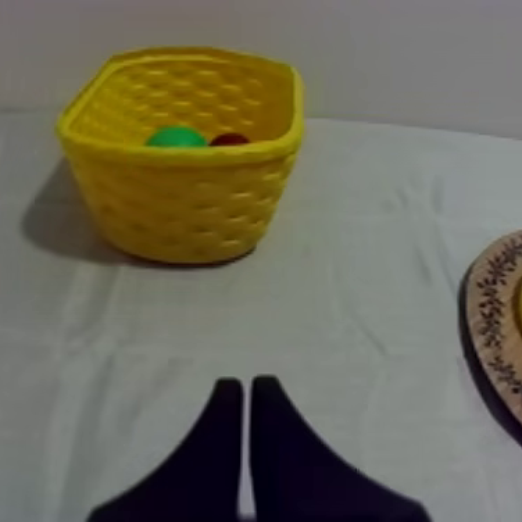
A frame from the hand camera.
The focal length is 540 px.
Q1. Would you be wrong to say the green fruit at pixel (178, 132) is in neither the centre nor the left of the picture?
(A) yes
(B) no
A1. (A)

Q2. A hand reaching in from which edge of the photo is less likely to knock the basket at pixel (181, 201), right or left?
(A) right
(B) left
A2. (A)

